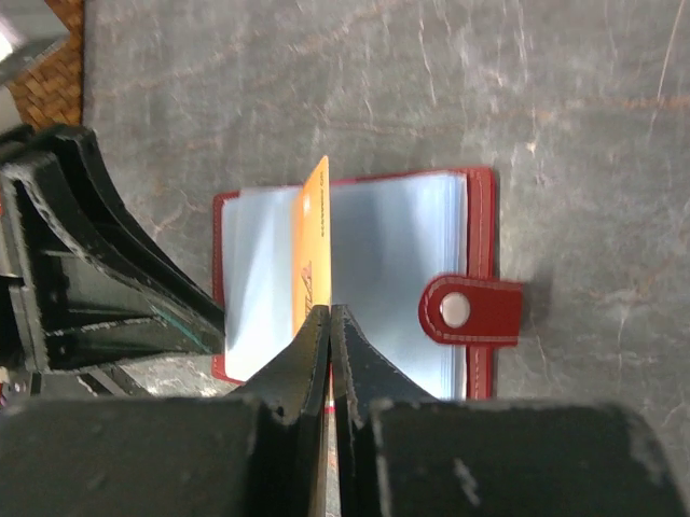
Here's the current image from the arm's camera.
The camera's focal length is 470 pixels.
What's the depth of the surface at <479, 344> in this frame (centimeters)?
about 15.3 cm
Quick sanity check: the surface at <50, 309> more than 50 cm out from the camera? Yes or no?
no
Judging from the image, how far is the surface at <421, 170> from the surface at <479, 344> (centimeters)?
about 7.3 cm
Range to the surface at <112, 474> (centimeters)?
about 3.0 cm
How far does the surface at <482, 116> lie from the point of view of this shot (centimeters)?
about 17.1 cm
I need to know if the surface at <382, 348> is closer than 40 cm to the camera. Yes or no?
yes
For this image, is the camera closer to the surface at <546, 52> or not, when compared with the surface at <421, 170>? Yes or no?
yes
